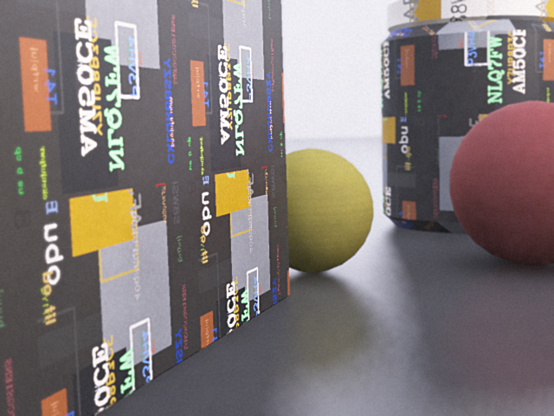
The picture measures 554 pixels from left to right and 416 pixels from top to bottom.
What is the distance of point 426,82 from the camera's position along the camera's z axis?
35.8 centimetres

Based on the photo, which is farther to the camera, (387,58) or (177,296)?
(387,58)

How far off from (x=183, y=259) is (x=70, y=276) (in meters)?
0.042

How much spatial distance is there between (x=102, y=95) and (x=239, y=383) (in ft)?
0.206

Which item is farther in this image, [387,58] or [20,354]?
[387,58]

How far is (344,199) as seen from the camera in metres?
0.261

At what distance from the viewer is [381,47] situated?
1.273 feet

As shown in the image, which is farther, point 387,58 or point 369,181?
point 369,181

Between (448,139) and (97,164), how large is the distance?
237 millimetres

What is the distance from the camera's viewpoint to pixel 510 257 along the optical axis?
0.274 metres

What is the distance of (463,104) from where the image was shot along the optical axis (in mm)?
351

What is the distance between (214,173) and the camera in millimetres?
191

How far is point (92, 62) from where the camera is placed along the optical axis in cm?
14.3

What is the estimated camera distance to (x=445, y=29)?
13.89 inches

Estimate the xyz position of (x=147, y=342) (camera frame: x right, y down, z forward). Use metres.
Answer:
(-0.026, 0.027, 0.163)

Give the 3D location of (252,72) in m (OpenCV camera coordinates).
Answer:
(-0.007, -0.036, 0.212)

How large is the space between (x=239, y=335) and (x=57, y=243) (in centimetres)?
7.5
